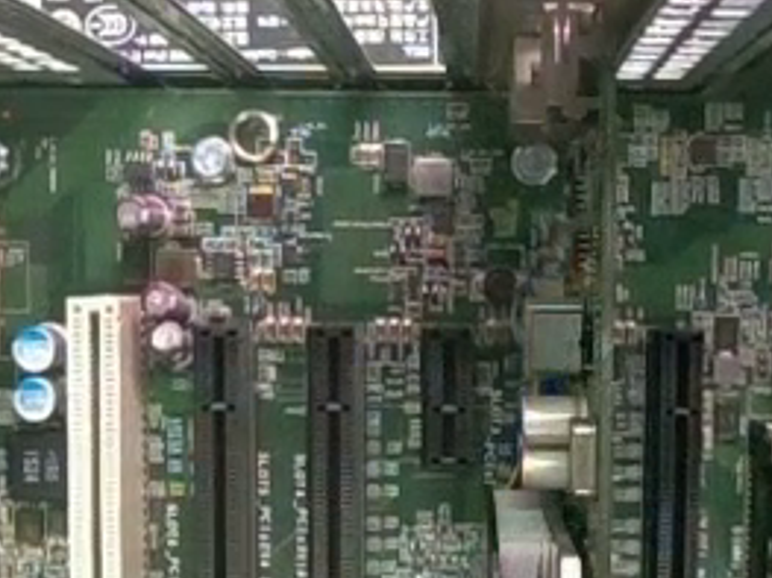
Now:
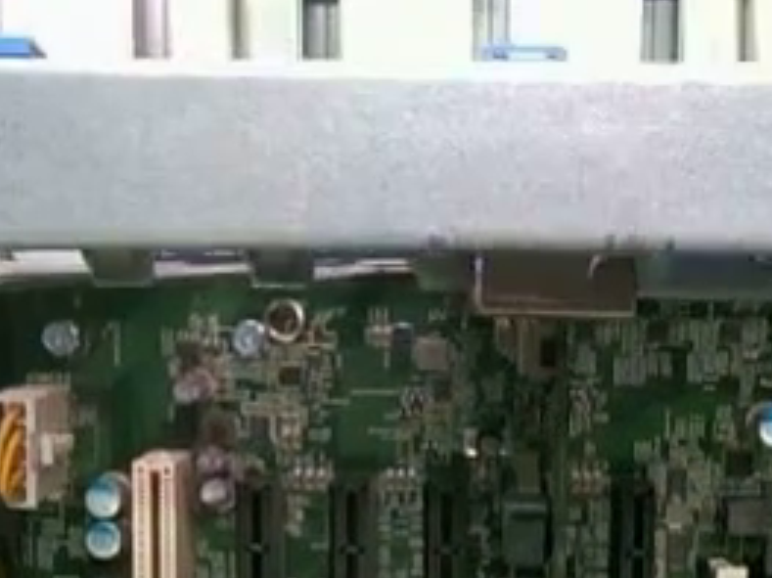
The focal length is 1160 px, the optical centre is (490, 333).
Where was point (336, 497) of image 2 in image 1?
[314, 345]
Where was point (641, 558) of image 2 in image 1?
[685, 418]
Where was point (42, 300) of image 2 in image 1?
out of view
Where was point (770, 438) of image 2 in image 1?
out of view
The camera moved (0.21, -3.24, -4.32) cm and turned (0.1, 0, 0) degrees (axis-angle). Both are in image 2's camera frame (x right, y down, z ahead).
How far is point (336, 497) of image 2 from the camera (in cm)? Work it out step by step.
In image 1: (314, 345)
Lens distortion: small
Corrected for the turn = (314, 345) rotated by (-0.1, 0, 0) degrees = (314, 347)
Shift in y = 347 - 497 = -150 px
Pixels from centre = 347 - 333 = 14 px
Depth = (focal length * move down - pixels from centre * move ahead) / shift = (1160 * (-3.24) - 14 * (-4.32)) / (-150) = (-3758.4 - (-60.48)) / (-150) = -3697.92 / (-150) = 24.7 cm
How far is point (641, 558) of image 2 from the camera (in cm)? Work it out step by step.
In image 1: (685, 418)
Lens distortion: small
Corrected for the turn = (685, 418) rotated by (-0.1, 0, 0) degrees = (685, 420)
Shift in y = 420 - 558 = -138 px
Pixels from centre = 420 - 333 = 87 px
Depth = (focal length * move down - pixels from centre * move ahead) / shift = (1160 * (-3.24) - 87 * (-4.32)) / (-138) = (-3758.4 - (-375.84)) / (-138) = -3382.56 / (-138) = 24.5 cm
